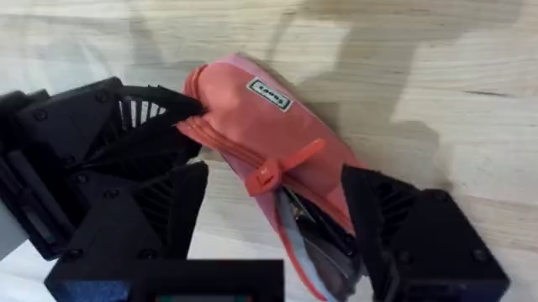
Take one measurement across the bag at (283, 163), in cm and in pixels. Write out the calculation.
True size ≈ 21.0 cm
Edge pixels: (205, 66), (357, 253)
Size in pixels = √((357 - 205)² + (253 - 66)²) = 241 px
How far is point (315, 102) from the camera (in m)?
0.281
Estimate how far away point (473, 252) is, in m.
0.109
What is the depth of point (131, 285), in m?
0.096
